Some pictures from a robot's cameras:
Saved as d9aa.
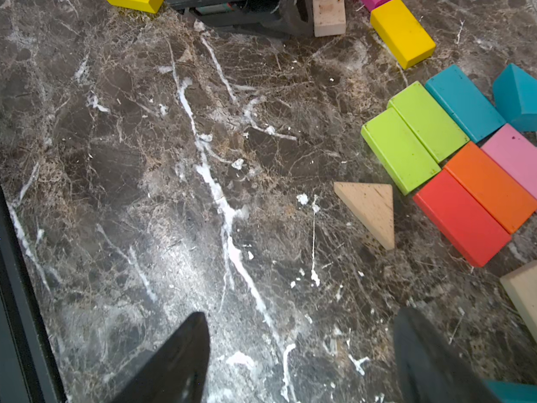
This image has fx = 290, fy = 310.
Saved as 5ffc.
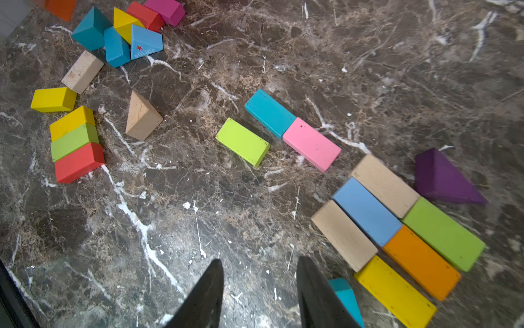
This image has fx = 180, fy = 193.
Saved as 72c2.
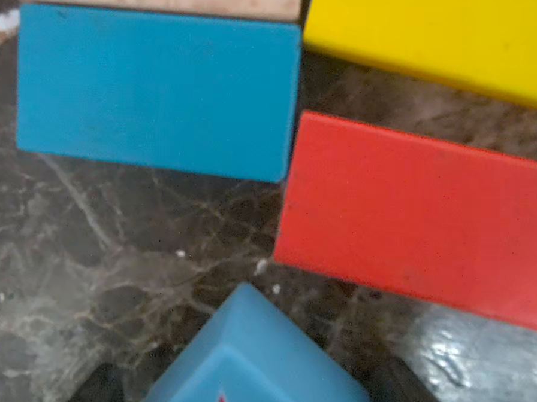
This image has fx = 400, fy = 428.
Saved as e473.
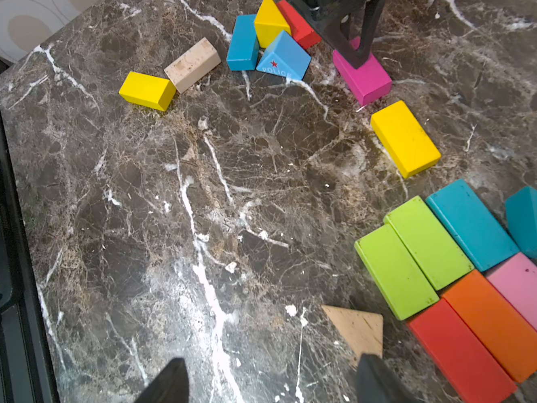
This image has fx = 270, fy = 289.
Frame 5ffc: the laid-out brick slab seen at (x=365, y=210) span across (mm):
31
